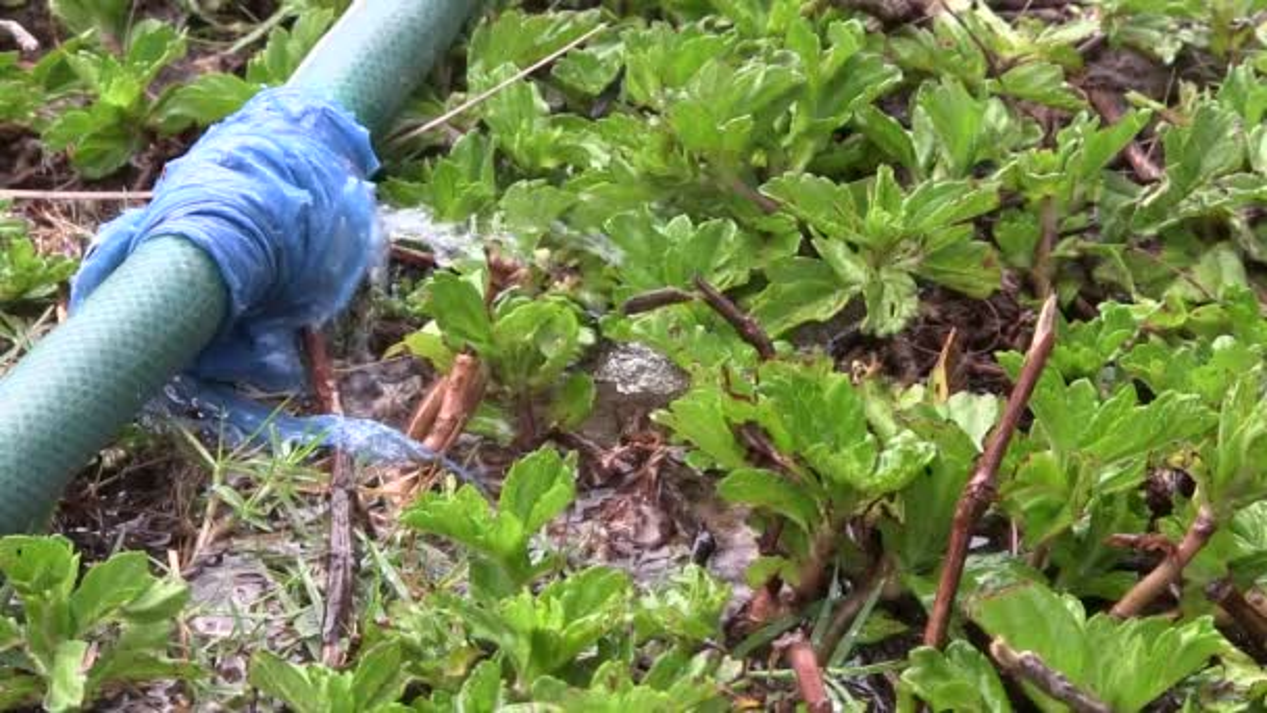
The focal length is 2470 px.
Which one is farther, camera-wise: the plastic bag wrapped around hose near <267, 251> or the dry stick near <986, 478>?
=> plastic bag wrapped around hose
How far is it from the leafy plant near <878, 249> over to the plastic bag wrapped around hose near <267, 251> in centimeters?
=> 15.1
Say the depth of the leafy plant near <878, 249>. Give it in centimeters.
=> 60.1
